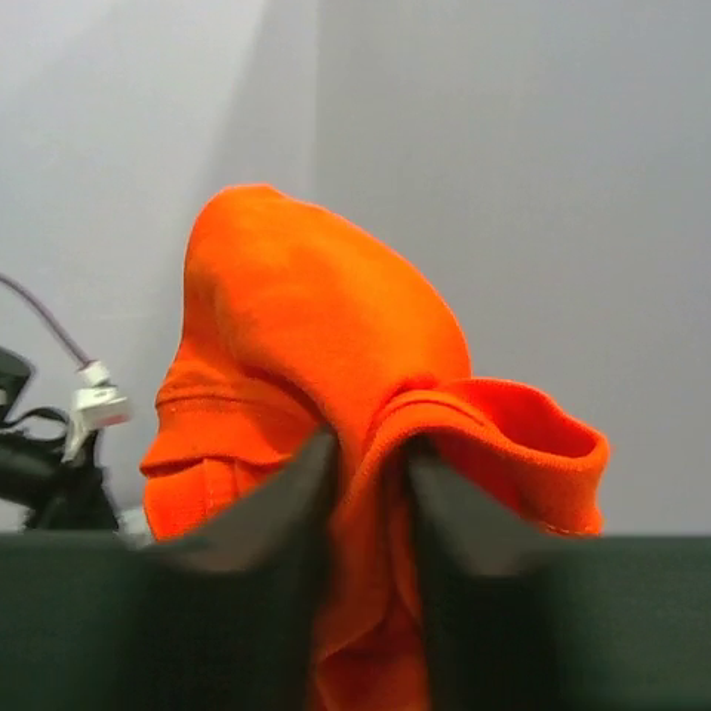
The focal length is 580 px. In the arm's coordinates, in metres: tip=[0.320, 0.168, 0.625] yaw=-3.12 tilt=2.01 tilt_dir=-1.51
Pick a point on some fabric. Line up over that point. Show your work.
Fabric: pixel (311, 326)
Where the gripper would land: (368, 436)
Error right in the image ≈ -0.016 m
Error up in the image ≈ 0.004 m
Image right, in the arm's axes = (cos(yaw), sin(yaw)) = (cos(-3.12), sin(-3.12)) = (-1.000, -0.022)
Image up, in the arm's axes = (-sin(yaw), cos(yaw)) = (0.022, -1.000)
Move = error right · image right + error up · image up = -0.016 · (-1.000, -0.022) + 0.004 · (0.022, -1.000) = (0.016, -0.004) m
Target = tip + move = (0.320, 0.168) + (0.016, -0.004) = (0.336, 0.164) m
Distance to move = √(0.016² + (-0.004)²) = 0.016 m
Already lined up (within 0.02 m)? 0.016 < 0.02, so yes
